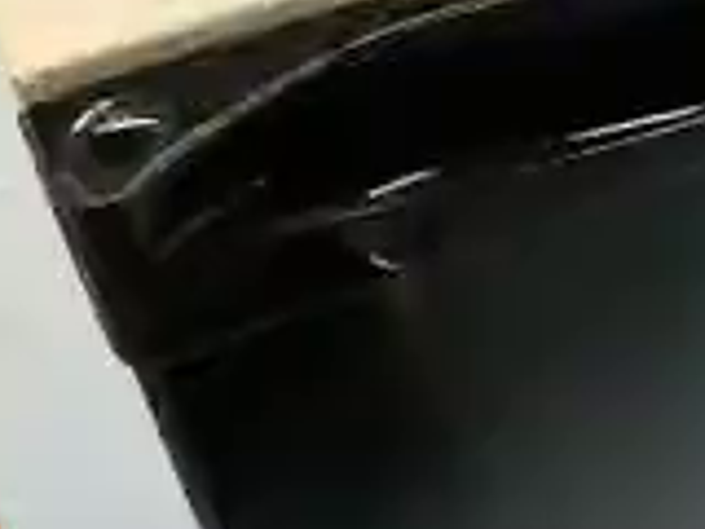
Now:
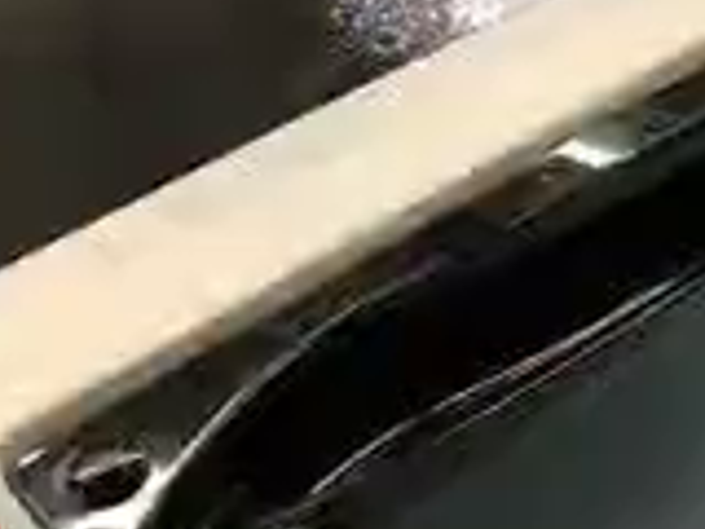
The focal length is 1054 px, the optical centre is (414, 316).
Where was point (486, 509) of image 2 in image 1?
[533, 273]
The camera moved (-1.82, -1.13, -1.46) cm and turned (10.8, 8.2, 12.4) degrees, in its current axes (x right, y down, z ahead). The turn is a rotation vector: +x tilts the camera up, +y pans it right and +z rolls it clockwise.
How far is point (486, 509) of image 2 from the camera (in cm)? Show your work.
Same point in image 1: (533, 273)
Lens distortion: small
With the camera's turn undone = (533, 273) rotated by (-10.8, -8.2, -12.4) degrees = (392, 463)
Shift in x = 392 − 486 = -94 px
Pixels from centre = 392 − 414 = -22 px
Depth = (focal length × move right − pixels from centre × move ahead) ÷ shift = (1054 × (-1.82) − (-22) × (-1.46)) ÷ (-94) = (-1918.28 − 32.12) ÷ (-94) = -1950.4 ÷ (-94) = 20.7 cm
